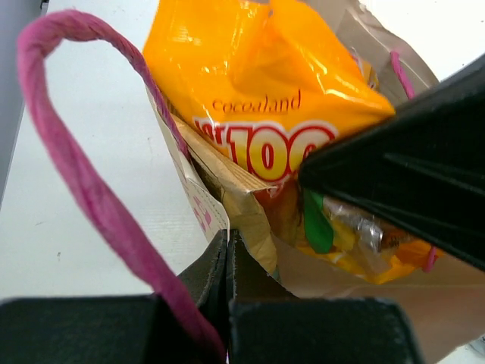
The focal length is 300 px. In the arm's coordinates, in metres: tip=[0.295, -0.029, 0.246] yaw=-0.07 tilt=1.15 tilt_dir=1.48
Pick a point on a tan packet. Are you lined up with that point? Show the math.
Tan packet: at (236, 200)
Where the gripper would land if lowered vertically: (231, 233)
Offset right in the picture ≈ 0.001 m
Offset up in the picture ≈ 0.011 m
Picture right, in the arm's axes = (cos(yaw), sin(yaw)) = (cos(-0.07), sin(-0.07)) = (0.998, -0.070)
Picture up, in the arm's axes = (-sin(yaw), cos(yaw)) = (0.070, 0.998)
Move = offset right * picture right + offset up * picture up = 0.001 * (0.998, -0.070) + 0.011 * (0.070, 0.998) = (0.002, 0.011) m
Goal = tip + move = (0.295, -0.029) + (0.002, 0.011) = (0.297, -0.018) m
Length of the move = sqrt(0.002^2 + 0.011^2) = 0.011 m
Lined up (within 0.02 m)? 0.011 < 0.02, so yes
